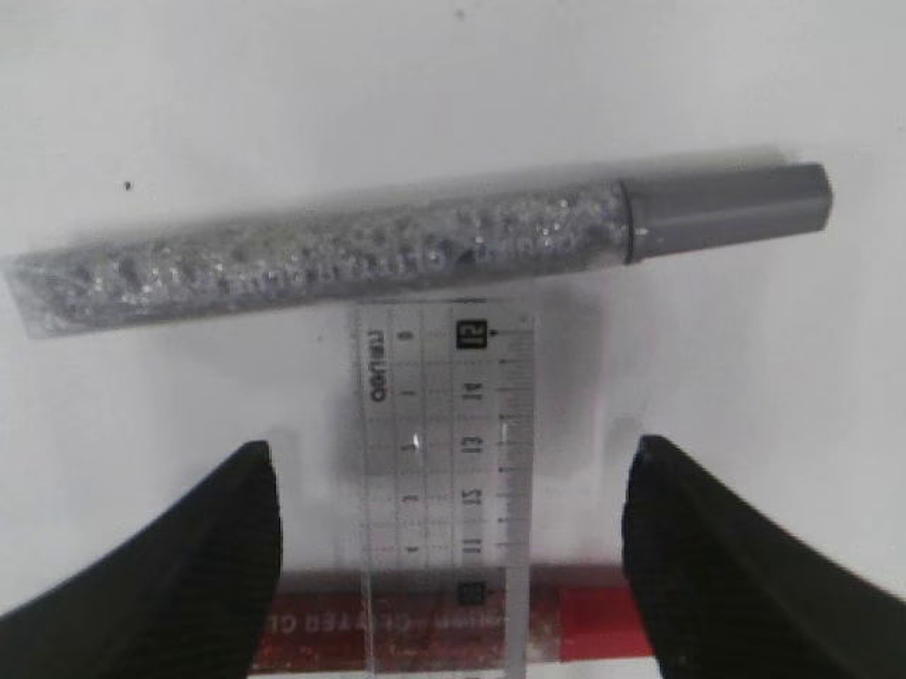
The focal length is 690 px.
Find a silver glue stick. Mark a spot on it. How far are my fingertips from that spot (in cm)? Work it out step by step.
Where the fingertips would meet: pixel (449, 459), depth ≈ 12.1 cm
Silver glue stick: pixel (356, 255), depth ≈ 10.7 cm
Ahead = object depth - fingertip depth = 10.7 - 12.1 = -1.4 cm
Right of the fingertips ≈ -1.4 cm
Down from the fingertips ≈ -3.4 cm
Straight-line distance = √(ahead² + right² + down²) = √((-1.4)² + (-1.4)² + (-3.4)²) = 3.9 cm
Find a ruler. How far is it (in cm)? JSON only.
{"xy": [446, 426], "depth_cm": 11.6}
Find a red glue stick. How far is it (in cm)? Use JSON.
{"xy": [426, 628], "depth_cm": 13.2}
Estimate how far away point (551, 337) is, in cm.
12.6
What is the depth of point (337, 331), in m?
0.123
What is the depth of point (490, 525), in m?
0.124
